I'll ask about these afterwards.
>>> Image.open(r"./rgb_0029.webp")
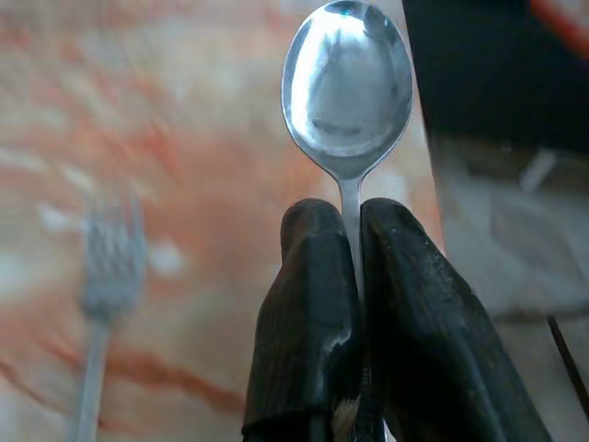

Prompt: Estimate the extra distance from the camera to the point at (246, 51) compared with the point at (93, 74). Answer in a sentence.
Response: The point at (246, 51) is 2.0 in farther back.

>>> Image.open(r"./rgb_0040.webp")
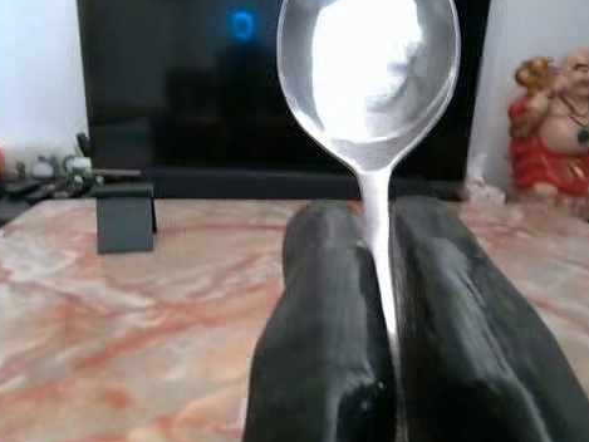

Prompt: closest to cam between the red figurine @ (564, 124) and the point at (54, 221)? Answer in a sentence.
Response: The point at (54, 221) is in front.

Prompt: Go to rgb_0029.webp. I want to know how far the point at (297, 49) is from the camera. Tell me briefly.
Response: 4.7 in.

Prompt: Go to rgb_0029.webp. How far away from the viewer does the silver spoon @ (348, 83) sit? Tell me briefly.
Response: Approximately 4.6 in.

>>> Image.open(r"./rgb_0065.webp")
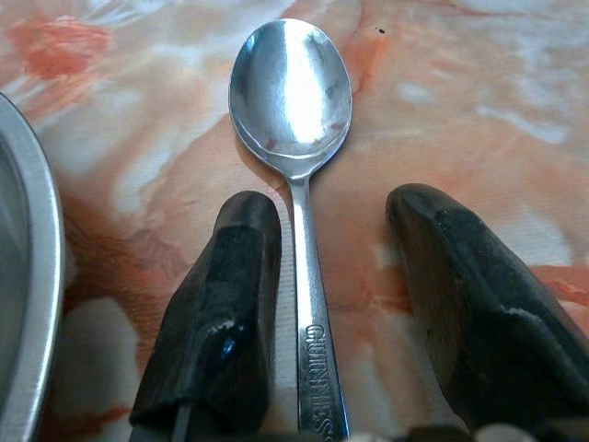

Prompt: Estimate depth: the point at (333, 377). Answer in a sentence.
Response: The depth is 3.0 in.

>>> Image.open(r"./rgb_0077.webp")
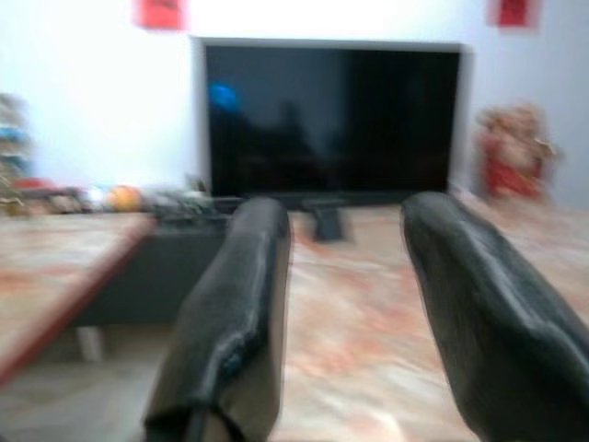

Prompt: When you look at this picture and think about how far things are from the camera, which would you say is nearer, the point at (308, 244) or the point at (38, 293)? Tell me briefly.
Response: The point at (38, 293), it seems.

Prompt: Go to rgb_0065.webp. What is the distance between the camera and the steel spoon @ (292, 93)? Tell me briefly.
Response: 4.8 in.

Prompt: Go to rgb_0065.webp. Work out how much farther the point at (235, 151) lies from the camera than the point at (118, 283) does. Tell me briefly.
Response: About 1.0 in further away.

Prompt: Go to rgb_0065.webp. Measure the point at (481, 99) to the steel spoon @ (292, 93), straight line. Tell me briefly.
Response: About 2.9 in, straight-line.

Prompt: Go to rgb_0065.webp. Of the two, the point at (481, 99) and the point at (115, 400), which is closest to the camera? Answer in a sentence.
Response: The point at (115, 400) is closer to the camera.

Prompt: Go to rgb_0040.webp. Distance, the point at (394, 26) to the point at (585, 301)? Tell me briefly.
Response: approx 20.2 in

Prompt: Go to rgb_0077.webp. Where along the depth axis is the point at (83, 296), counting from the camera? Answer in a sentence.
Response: Its depth is about 22.6 in.

